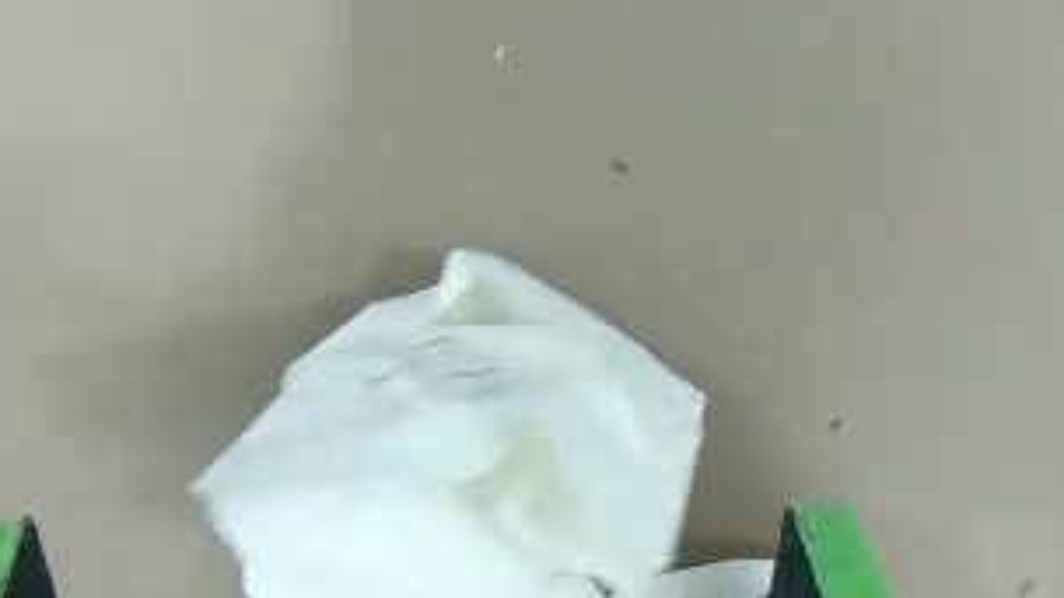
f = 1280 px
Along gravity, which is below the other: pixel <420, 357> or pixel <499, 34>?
pixel <499, 34>

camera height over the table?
about 13.5 cm

